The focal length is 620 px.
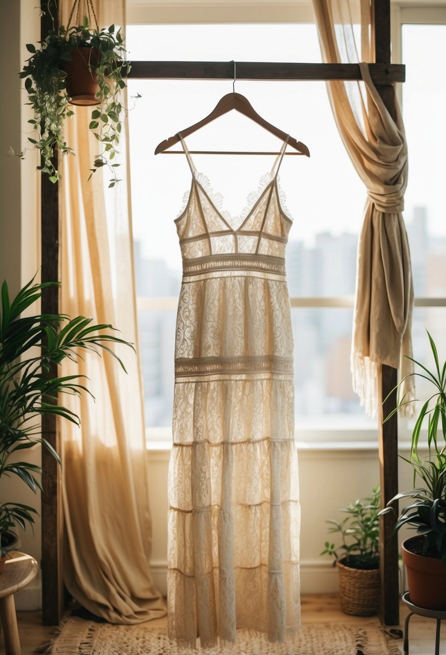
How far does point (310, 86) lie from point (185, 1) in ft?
2.24

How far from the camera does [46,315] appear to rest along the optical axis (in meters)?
2.19

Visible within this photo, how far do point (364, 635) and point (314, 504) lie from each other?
1.95 feet

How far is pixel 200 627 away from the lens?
204cm

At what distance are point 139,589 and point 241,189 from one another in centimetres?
182

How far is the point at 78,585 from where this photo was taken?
2582 mm

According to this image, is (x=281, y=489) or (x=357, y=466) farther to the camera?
(x=357, y=466)

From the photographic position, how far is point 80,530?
263 centimetres

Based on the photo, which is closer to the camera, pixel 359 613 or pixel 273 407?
pixel 273 407

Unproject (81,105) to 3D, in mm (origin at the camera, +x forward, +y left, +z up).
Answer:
(2250, 511, 799)

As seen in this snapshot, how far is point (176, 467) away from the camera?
6.86 ft

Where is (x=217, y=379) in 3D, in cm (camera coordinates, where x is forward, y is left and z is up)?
(210, 2, -18)

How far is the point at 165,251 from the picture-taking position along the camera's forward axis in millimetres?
2951

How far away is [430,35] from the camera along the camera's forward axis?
9.50ft

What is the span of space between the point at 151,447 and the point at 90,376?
18.4 inches

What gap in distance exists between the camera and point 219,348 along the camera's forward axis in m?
2.11

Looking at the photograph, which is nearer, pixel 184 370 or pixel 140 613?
pixel 184 370

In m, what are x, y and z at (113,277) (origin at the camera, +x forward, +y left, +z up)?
(2.64, 0.46, 0.21)

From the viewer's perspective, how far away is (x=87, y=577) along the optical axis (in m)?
2.60

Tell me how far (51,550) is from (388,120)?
82.2 inches

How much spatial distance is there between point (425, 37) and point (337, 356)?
154 cm
